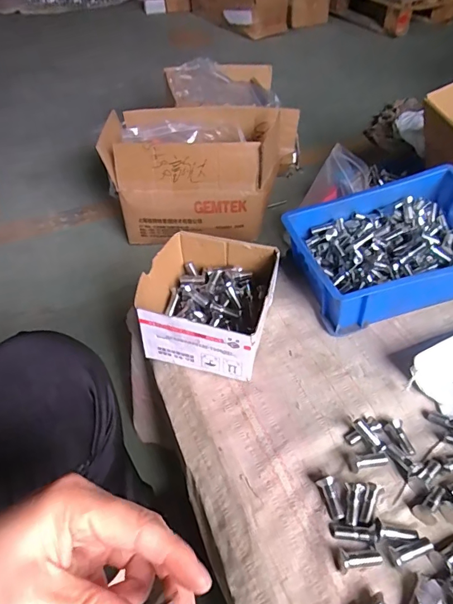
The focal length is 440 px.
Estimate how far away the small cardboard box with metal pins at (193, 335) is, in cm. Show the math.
Edge pixels: (218, 237), (187, 368)
Real span ≈ 16.2 cm
Apparent span = √((218 − 187)² + (368 − 237)²) = 135 px
Distance from the camera = focal length × real span / apparent span = 440 × 16.2 / 135 = 52.8 cm
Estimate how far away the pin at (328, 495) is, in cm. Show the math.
Edge pixels: (323, 477), (341, 520)
Real span ≈ 4.2 cm
Apparent span = √((341 − 323)² + (520 − 477)²) = 47 px
Distance from the camera = focal length × real span / apparent span = 440 × 4.2 / 47 = 39.3 cm
